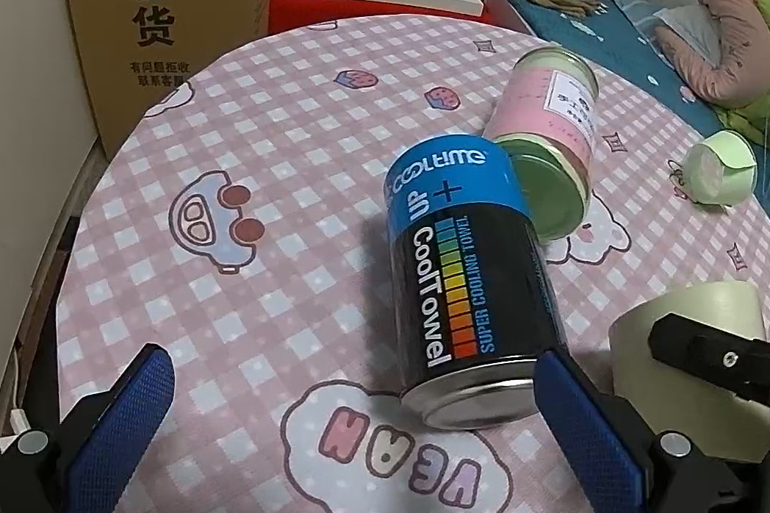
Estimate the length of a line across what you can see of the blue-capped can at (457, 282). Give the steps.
Real size ≈ 5.7 cm
Edge pixels: (393, 288), (545, 274)
Apparent size = √((545 − 393)² + (288 − 274)²) = 153 px
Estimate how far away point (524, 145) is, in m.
0.205
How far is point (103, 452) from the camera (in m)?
0.072
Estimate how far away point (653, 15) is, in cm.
127.7
